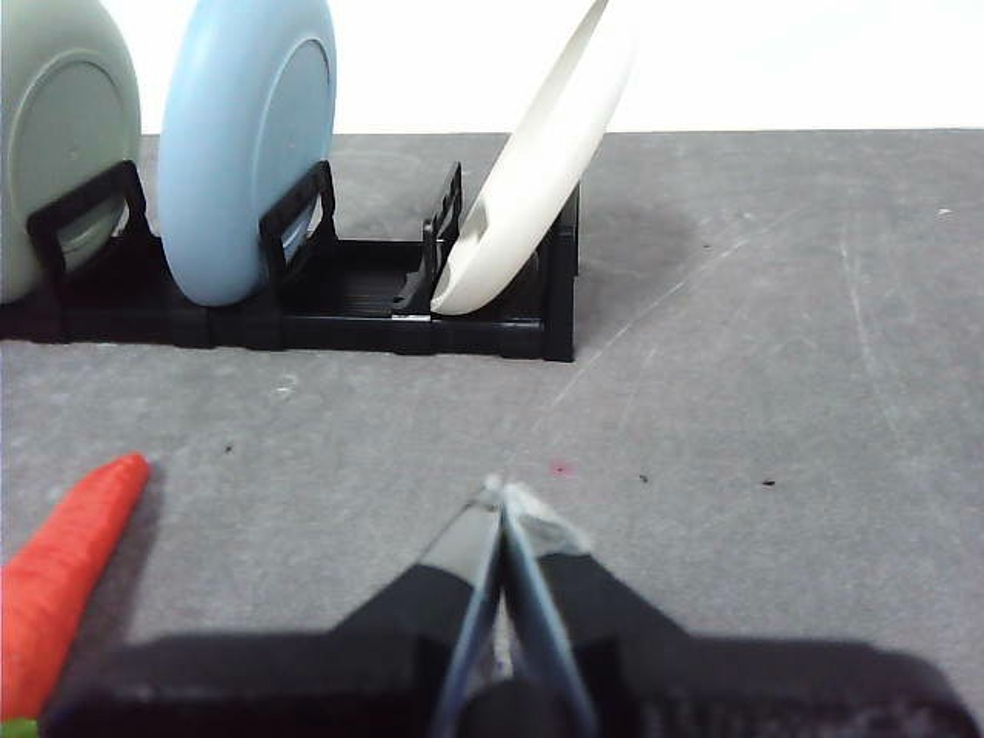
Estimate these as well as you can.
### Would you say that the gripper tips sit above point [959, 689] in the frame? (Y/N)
Y.

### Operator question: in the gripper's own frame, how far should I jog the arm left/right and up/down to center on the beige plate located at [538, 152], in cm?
Right by 1.5 centimeters and up by 5.0 centimeters.

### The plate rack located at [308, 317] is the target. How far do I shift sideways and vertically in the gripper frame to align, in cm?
Left by 11.2 centimeters and down by 4.5 centimeters.

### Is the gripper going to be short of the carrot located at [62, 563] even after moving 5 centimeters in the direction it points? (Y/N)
Y.

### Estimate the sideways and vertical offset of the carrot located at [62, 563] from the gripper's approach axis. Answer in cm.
Left by 15.5 centimeters and down by 8.1 centimeters.

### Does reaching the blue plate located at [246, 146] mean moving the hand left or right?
Left.

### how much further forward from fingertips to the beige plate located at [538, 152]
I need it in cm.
19.5 centimeters.

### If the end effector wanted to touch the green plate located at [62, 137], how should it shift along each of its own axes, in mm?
Left by 247 millimeters, up by 51 millimeters and forward by 295 millimeters.

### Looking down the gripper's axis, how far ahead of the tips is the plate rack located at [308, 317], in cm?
26.6 centimeters.

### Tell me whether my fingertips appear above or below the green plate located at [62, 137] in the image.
Below.

